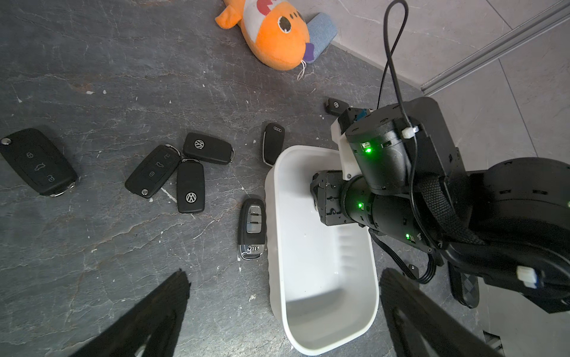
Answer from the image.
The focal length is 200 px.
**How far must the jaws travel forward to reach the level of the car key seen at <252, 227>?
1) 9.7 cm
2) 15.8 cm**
2

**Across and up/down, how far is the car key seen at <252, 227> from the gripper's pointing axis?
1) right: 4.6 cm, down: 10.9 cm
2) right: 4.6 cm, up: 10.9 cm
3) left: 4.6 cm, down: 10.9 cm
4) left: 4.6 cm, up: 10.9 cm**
3

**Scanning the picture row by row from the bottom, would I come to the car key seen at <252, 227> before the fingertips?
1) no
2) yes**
1

